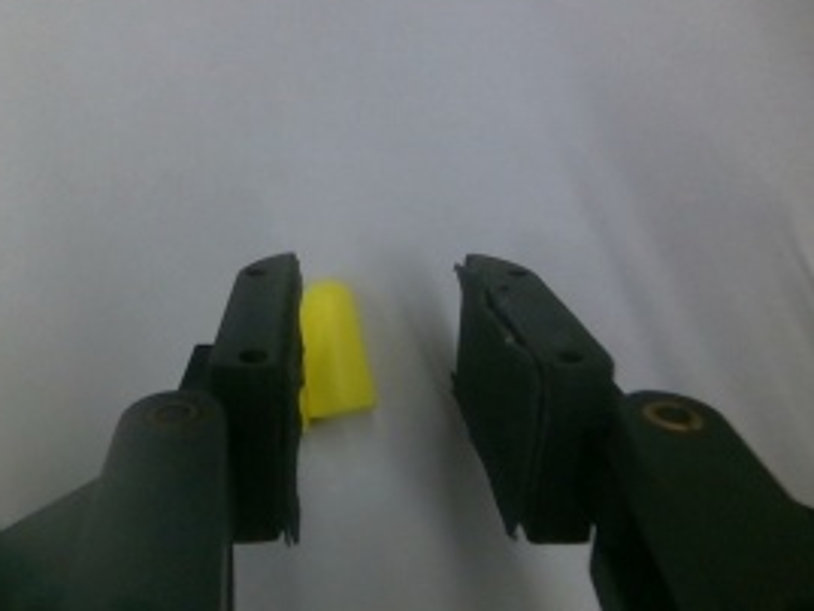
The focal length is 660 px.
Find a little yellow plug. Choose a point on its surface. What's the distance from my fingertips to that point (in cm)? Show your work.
Where the fingertips would meet: at (374, 306), depth ≈ 11.2 cm
Little yellow plug: at (340, 394), depth ≈ 11.6 cm
Ahead = object depth - fingertip depth = 11.6 - 11.2 = 0.4 cm
Right of the fingertips ≈ -0.6 cm
Down from the fingertips ≈ 1.6 cm
Distance = √(ahead² + right² + down²) = √(0.4² + (-0.6)² + 1.6²) = 1.8 cm
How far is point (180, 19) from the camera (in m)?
0.144
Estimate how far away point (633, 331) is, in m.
0.124
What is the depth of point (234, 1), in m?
0.145
